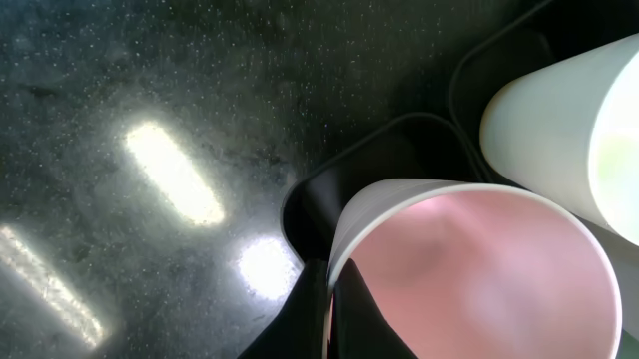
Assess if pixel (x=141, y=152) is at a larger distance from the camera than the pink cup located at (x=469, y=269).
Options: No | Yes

Yes

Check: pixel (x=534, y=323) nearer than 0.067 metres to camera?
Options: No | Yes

No

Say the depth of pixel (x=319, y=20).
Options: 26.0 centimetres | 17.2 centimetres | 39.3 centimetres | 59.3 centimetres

17.2 centimetres

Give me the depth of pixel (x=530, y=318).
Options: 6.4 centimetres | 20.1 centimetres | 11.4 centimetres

11.4 centimetres

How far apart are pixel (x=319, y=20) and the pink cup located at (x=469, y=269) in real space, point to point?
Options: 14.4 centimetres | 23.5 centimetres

14.4 centimetres

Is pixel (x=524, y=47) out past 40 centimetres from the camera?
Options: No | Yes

No

